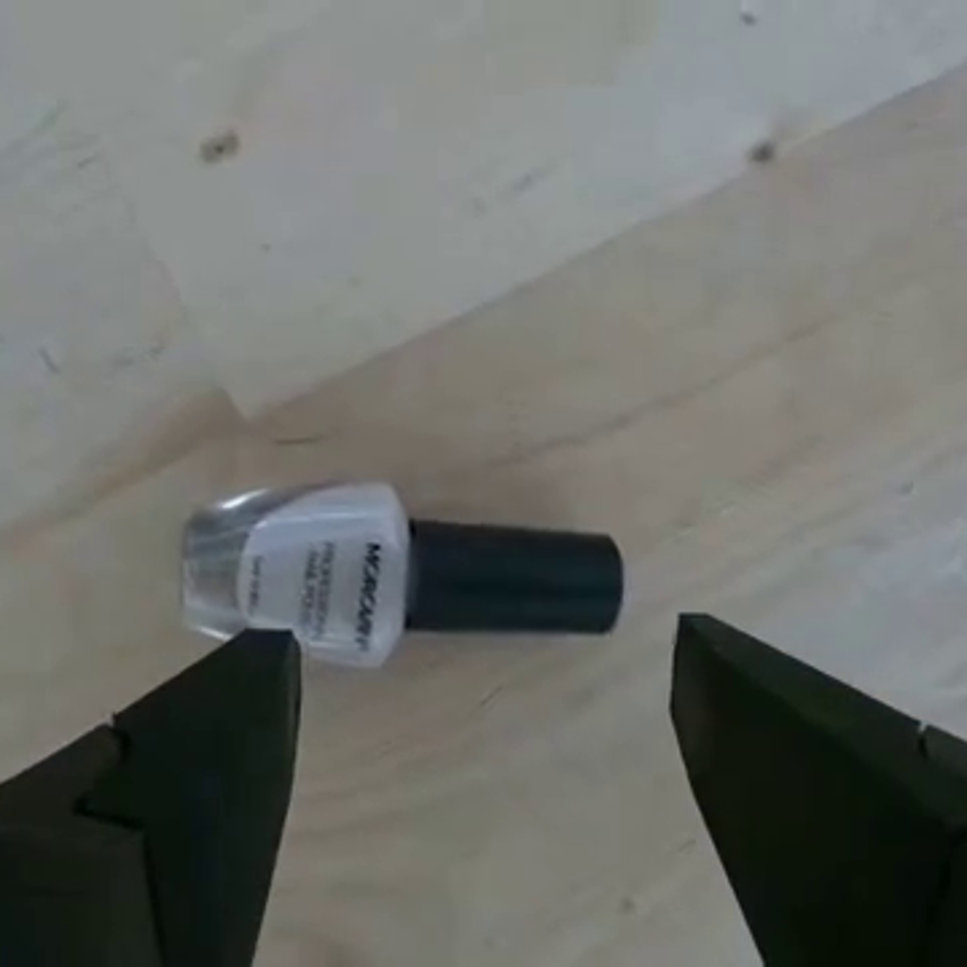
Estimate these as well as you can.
Is the nail polish bottle at x=302, y=570 rightward of where the gripper currently is?
a: No
b: Yes
a
What distance along the pointing axis separates the jaws from the nail polish bottle at x=302, y=570 in m?
0.013m
